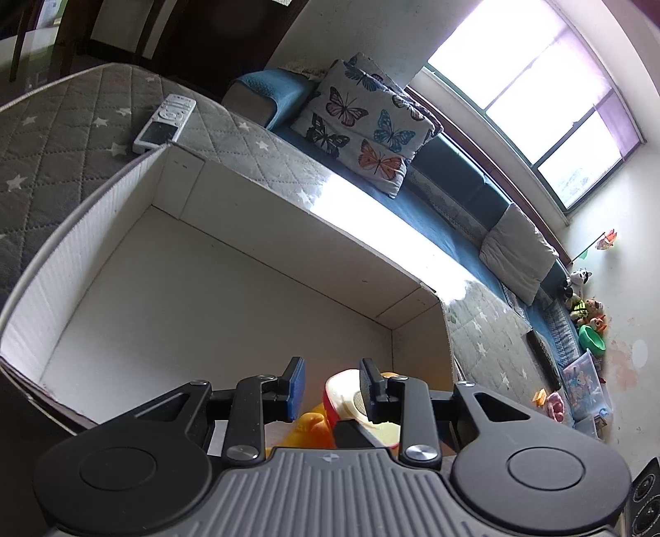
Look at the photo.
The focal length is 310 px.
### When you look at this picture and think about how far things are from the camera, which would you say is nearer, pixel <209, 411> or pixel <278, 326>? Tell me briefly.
It looks like pixel <209, 411> is nearer.

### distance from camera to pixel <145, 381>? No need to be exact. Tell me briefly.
About 16 cm.

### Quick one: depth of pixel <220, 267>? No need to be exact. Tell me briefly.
I'd say 24 cm.

